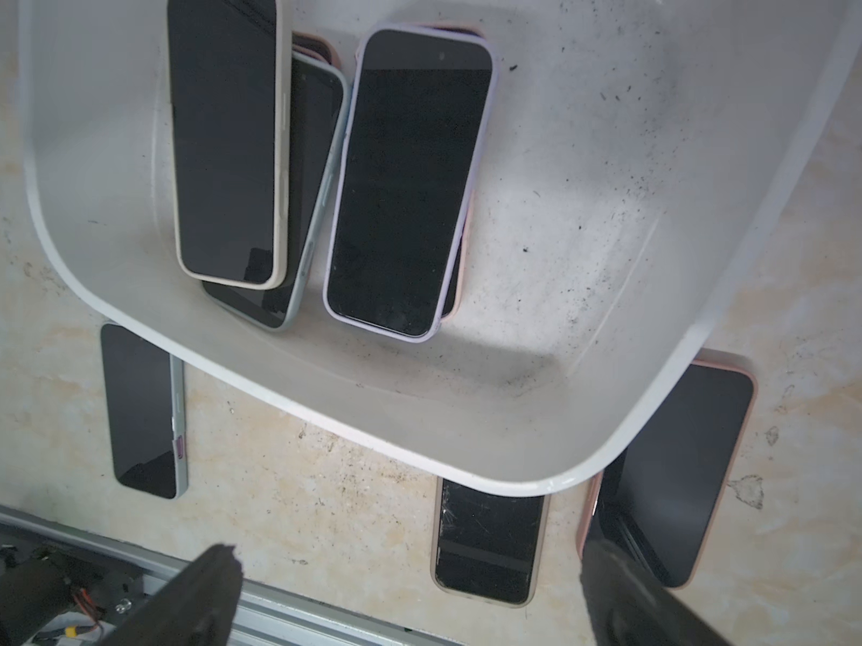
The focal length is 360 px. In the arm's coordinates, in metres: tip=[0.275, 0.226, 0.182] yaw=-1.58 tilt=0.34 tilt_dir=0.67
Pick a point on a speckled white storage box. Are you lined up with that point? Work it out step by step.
Speckled white storage box: at (662, 111)
Where the gripper would land: (466, 366)
Error right in the image ≈ 0.102 m
Error up in the image ≈ 0.144 m
Image right, in the arm's axes = (cos(yaw), sin(yaw)) = (cos(-1.58), sin(-1.58)) = (-0.009, -1.000)
Image up, in the arm's axes = (-sin(yaw), cos(yaw)) = (1.000, -0.009)
Move = error right * image right + error up * image up = 0.102 * (-0.009, -1.000) + 0.144 * (1.000, -0.009) = (0.143, -0.103) m
Goal = tip + move = (0.275, 0.226) + (0.143, -0.103) = (0.418, 0.123) m
Length of the move = sqrt(0.143^2 + (-0.103)^2) = 0.176 m
Lined up (within 0.02 m)? 0.176 >= 0.02, so no
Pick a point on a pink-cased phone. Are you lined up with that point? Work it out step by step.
Pink-cased phone: at (744, 373)
Where the gripper would land: (466, 366)
Error right in the image ≈ 0.163 m
Error up in the image ≈ 0.008 m
Image right, in the arm's axes = (cos(yaw), sin(yaw)) = (cos(-1.58), sin(-1.58)) = (-0.009, -1.000)
Image up, in the arm's axes = (-sin(yaw), cos(yaw)) = (1.000, -0.009)
Move = error right * image right + error up * image up = 0.163 * (-0.009, -1.000) + 0.008 * (1.000, -0.009) = (0.007, -0.163) m
Goal = tip + move = (0.275, 0.226) + (0.007, -0.163) = (0.282, 0.063) m
Length of the move = sqrt(0.007^2 + (-0.163)^2) = 0.163 m
Lined up (within 0.02 m)? 0.163 >= 0.02, so no
